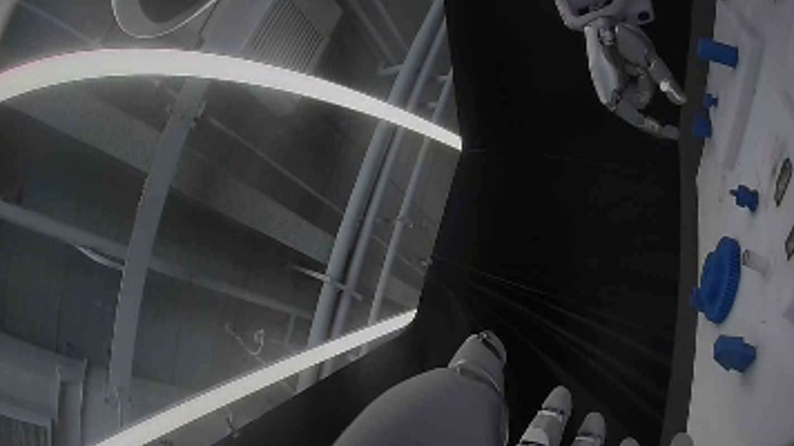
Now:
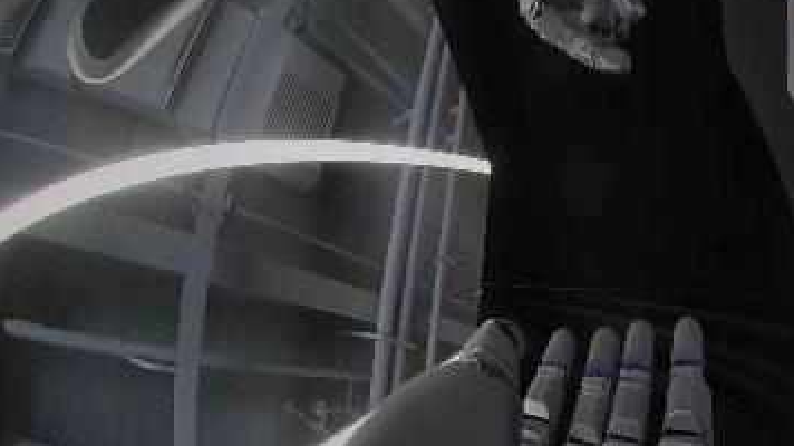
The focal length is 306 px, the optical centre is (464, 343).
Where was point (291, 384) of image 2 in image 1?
[233, 306]
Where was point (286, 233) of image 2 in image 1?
[253, 153]
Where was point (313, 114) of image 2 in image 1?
[302, 41]
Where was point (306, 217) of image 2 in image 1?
[276, 143]
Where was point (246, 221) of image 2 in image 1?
[216, 132]
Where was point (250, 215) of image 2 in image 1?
[221, 126]
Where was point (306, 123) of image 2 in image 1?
[294, 48]
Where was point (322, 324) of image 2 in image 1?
[273, 253]
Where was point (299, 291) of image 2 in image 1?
[257, 215]
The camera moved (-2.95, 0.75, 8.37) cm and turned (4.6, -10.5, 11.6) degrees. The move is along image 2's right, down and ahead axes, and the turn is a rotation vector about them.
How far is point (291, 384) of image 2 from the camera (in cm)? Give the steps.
In image 1: (233, 306)
Lens distortion: too large to triangulate
Depth: about 202.8 cm
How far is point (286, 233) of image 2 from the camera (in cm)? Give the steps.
In image 1: (253, 153)
Lens distortion: too large to triangulate
Depth: about 199.4 cm
